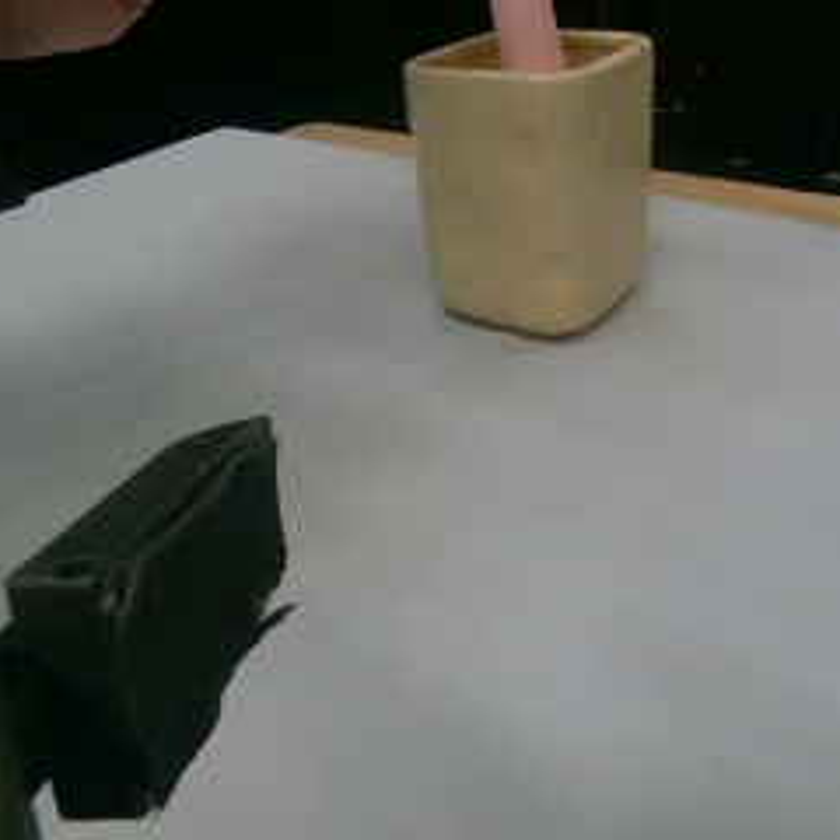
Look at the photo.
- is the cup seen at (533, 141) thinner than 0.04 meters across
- No
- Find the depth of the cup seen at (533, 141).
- 27.9 centimeters from the camera.
